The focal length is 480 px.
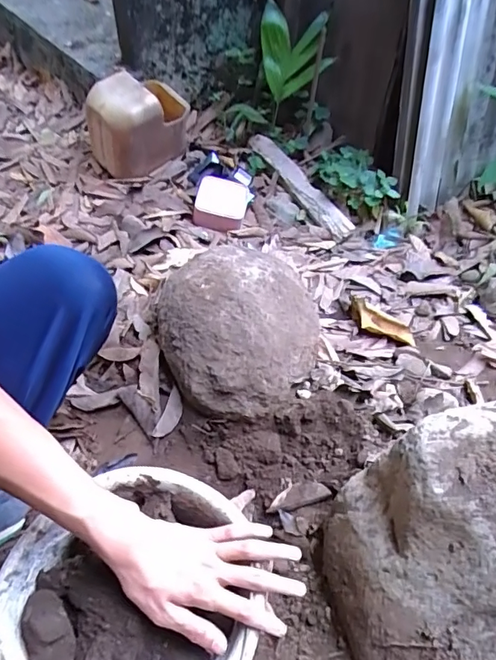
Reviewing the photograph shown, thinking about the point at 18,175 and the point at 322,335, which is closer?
the point at 322,335

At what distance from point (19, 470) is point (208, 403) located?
31.7cm

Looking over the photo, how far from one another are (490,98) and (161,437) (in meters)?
1.020

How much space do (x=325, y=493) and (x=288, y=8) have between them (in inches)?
48.24

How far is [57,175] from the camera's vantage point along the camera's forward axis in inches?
43.77

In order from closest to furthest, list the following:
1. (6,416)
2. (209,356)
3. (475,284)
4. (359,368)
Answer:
(6,416) < (209,356) < (359,368) < (475,284)

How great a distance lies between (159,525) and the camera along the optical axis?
477mm

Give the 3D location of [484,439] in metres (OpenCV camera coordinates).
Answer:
(0.238, 0.110, 0.482)

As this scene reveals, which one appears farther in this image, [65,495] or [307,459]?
[307,459]

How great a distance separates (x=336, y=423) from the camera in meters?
0.736

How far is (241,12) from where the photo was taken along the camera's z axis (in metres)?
1.243

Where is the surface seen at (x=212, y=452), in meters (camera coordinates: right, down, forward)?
(-0.051, 0.177, 0.692)

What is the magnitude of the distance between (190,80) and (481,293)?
0.902 meters

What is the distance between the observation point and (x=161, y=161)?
3.666ft

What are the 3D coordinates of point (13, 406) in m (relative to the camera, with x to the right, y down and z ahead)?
(-0.206, 0.067, 0.420)

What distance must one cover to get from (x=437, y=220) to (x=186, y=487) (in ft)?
2.900

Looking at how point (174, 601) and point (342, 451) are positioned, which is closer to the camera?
point (174, 601)

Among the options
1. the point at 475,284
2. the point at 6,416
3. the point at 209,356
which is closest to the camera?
the point at 6,416

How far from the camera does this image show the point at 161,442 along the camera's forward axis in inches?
27.84

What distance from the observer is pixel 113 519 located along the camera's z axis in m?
0.436

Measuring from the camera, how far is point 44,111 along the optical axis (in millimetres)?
1257

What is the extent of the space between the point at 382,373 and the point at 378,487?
0.299 metres

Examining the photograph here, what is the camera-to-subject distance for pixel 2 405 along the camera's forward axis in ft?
1.348
